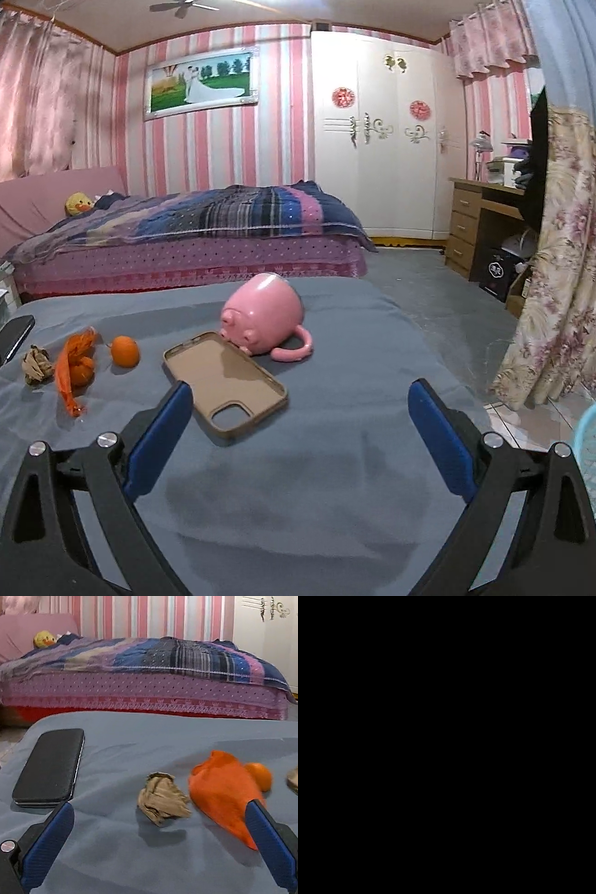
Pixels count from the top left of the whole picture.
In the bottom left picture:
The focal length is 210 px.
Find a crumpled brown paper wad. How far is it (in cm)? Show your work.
Position in the image: (162, 800)
Opposite edges: (146, 778), (173, 818)
Apparent size = sqrt((173 - 146)^2 + (818 - 778)^2) = 48 px
True size ≈ 4.7 cm
Distance = focal length * true size / apparent size = 210 * 4.7 / 48 = 20.6 cm
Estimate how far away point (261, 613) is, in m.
1.884
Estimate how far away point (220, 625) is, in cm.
256.1
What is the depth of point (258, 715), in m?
1.101
